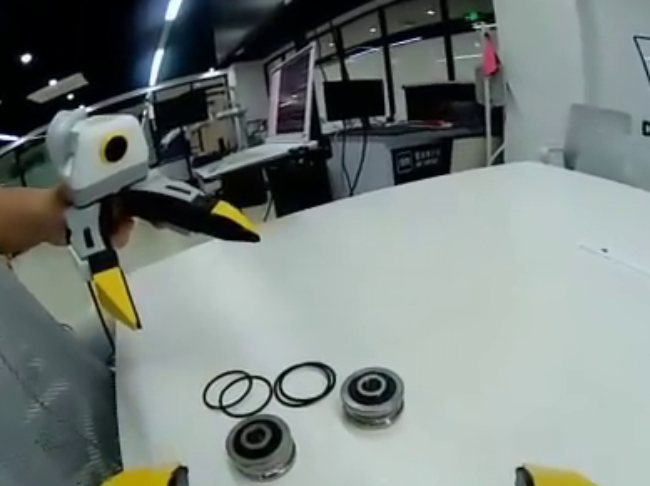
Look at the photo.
(1) Please compare point <455, 124> and point <131, 124> and say which is nearer to the camera.
Solution: point <131, 124>
(2) Guess how far point <426, 146> is from the lens. [m]
Solution: 2.24
(3) Measured from the camera, is point <37, 349> farther than point <189, 32>? (Y/N)
Solution: N
